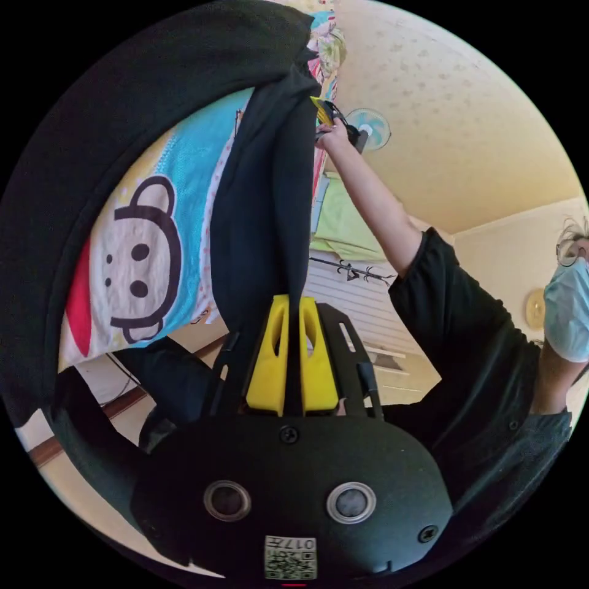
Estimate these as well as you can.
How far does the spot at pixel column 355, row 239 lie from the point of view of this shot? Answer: 1.90 m.
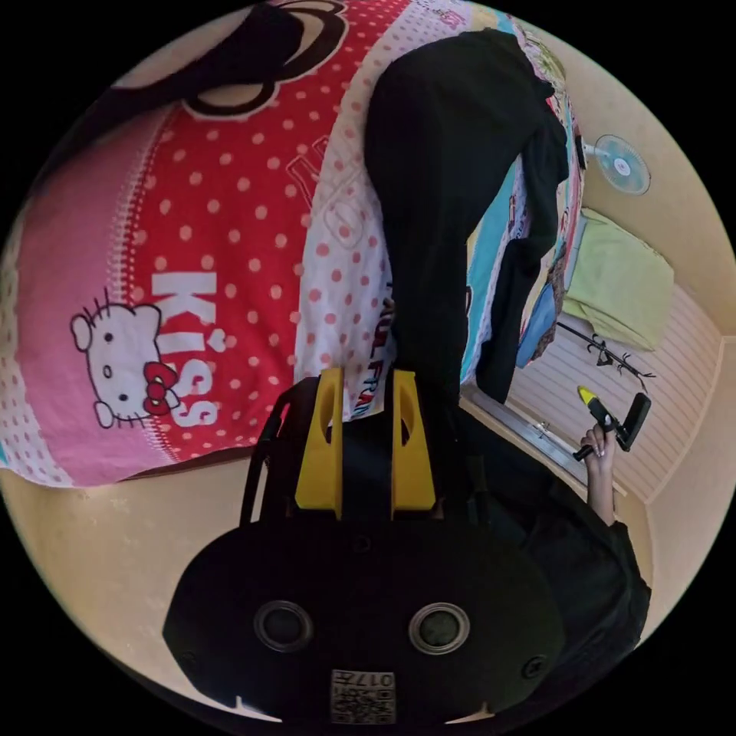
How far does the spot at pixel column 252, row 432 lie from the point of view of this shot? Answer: 0.17 m.
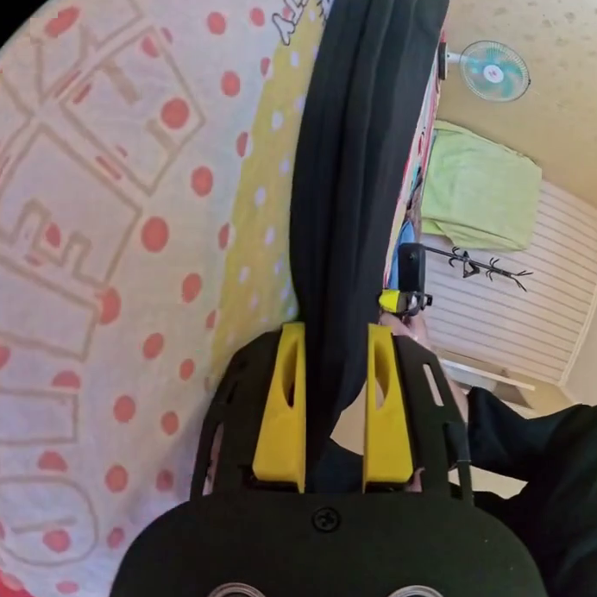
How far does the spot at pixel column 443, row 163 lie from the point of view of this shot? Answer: 1.50 m.
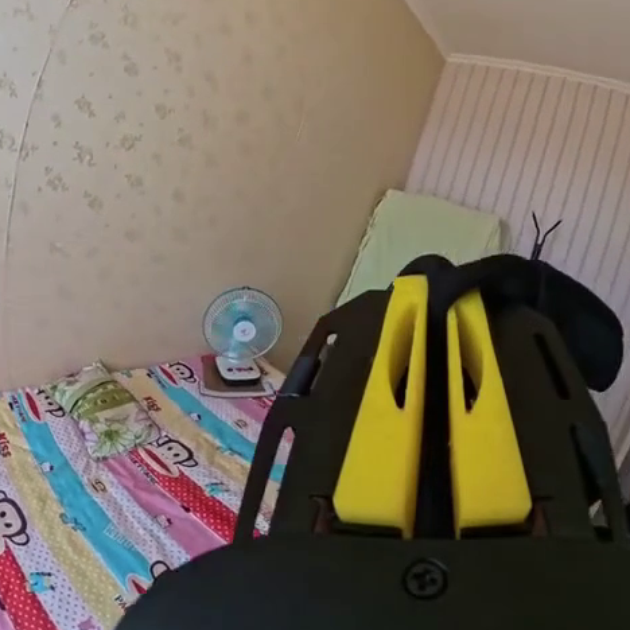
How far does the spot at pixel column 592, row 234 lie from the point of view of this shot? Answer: 1.69 m.
